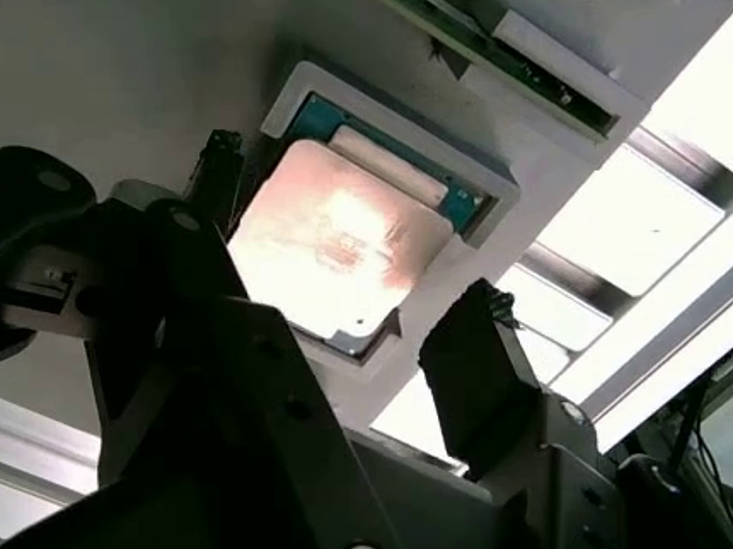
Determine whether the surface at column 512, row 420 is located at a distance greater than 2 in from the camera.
yes
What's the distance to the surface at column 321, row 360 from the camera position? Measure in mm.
About 175 mm from the camera.
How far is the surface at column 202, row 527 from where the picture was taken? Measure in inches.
Depth: 2.6 in.
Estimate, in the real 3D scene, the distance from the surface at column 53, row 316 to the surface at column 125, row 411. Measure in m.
My estimate is 0.017 m.
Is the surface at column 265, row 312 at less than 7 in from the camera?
yes
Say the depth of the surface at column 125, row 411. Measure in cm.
I'd say 9.7 cm.
